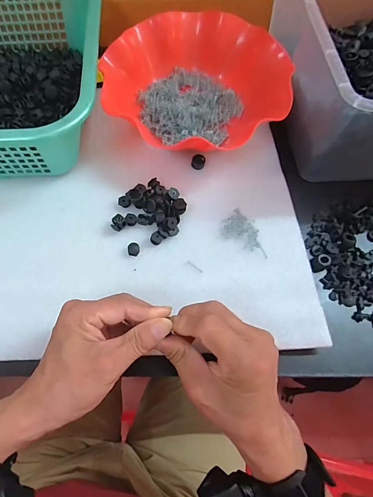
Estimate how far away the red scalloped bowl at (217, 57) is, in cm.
41.7
